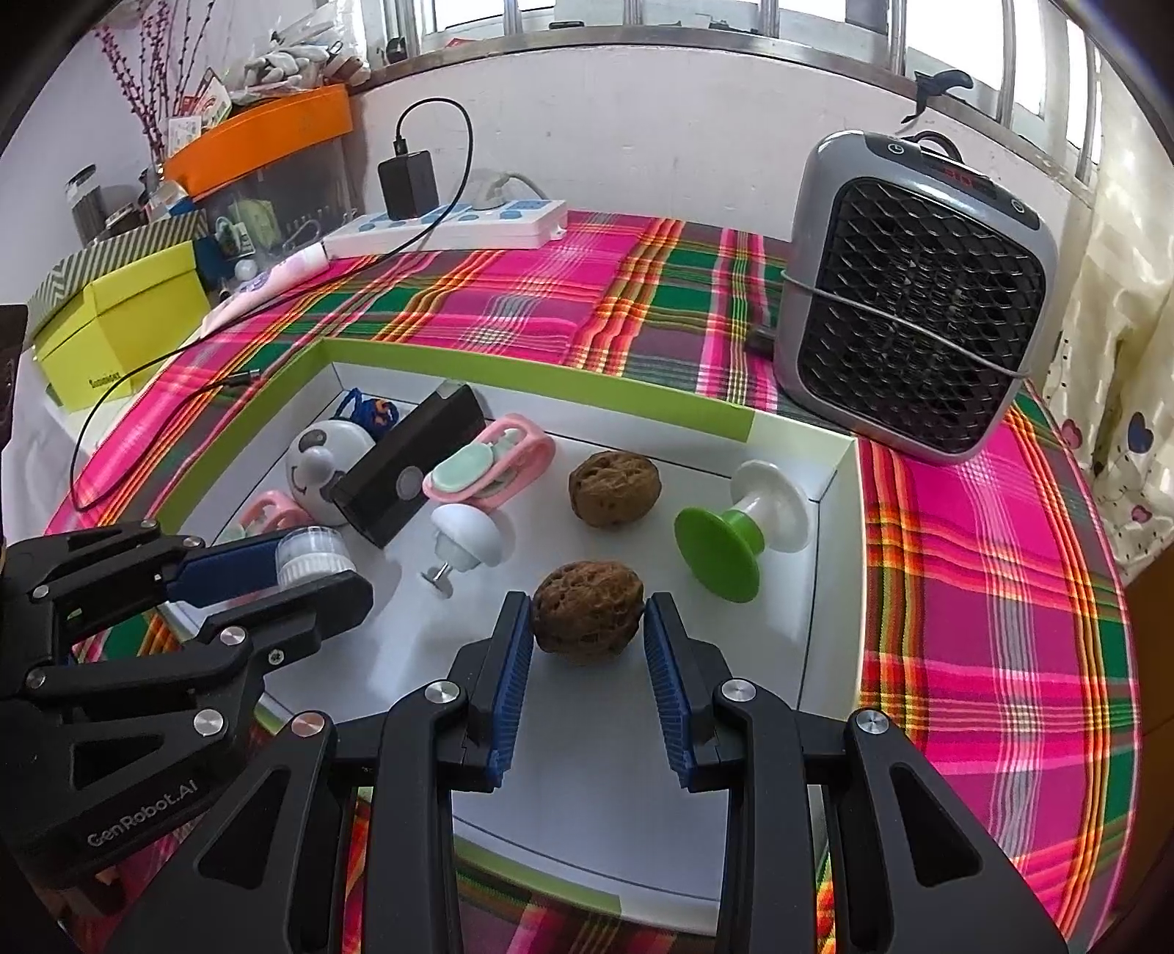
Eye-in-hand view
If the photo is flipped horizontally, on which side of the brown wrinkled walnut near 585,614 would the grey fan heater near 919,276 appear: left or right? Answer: Left.
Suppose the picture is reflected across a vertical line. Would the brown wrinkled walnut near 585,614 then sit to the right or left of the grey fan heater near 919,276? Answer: Right.
